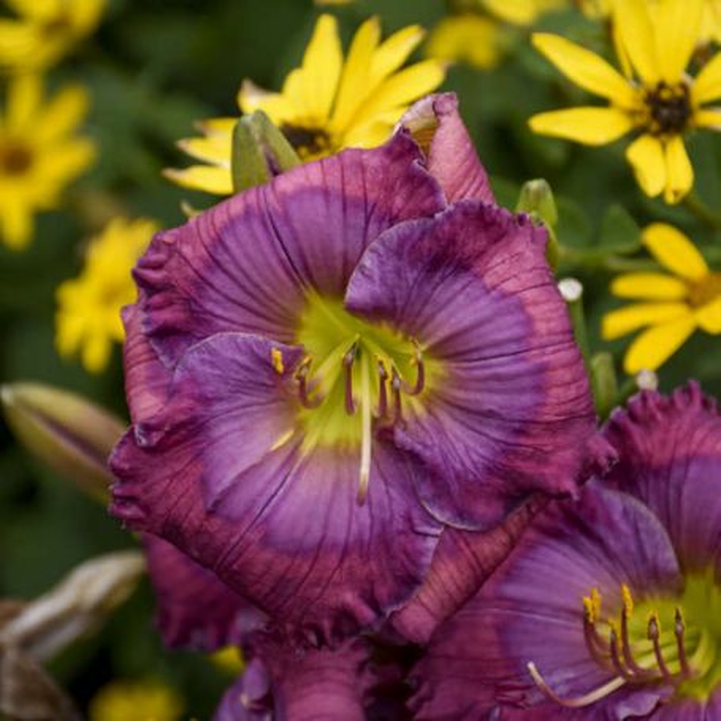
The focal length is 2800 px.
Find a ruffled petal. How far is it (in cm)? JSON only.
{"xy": [482, 360], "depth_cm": 68.4}
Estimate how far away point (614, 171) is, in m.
0.922
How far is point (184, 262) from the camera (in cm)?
68.4
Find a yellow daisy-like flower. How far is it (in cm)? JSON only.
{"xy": [324, 100], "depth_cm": 80.0}
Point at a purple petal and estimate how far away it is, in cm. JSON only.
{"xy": [273, 495], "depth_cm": 69.2}
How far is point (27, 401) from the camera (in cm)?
86.2
